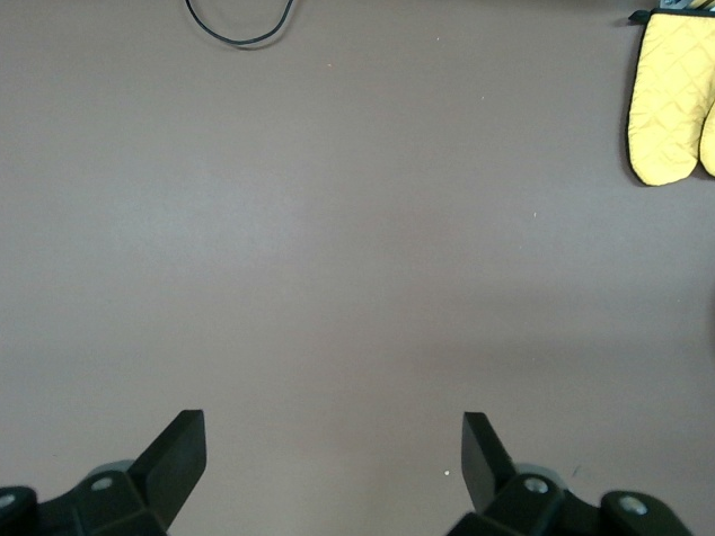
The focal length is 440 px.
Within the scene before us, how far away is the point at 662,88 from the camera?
0.596 meters

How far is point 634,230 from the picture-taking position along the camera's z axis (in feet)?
2.017

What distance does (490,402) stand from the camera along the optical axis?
62.5 centimetres

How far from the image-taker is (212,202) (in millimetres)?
622

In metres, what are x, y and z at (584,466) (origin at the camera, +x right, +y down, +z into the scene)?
(0.331, 0.290, 0.626)

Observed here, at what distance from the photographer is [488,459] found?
117 millimetres

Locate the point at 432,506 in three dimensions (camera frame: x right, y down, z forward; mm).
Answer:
(110, 349, 631)

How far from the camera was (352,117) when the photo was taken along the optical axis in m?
0.616

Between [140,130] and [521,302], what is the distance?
595mm

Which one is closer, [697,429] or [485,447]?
[485,447]

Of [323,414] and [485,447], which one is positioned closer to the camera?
[485,447]

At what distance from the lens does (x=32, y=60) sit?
0.620 metres

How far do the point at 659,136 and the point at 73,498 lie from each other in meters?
0.729

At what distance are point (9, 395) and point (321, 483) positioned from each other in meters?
0.474

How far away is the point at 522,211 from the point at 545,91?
17.0cm

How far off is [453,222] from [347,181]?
6.31 inches

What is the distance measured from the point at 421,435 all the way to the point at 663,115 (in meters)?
0.562

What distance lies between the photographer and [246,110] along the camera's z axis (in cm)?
61.8

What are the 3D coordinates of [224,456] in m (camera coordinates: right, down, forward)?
(-0.193, 0.276, 0.634)

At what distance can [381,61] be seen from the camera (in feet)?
2.012
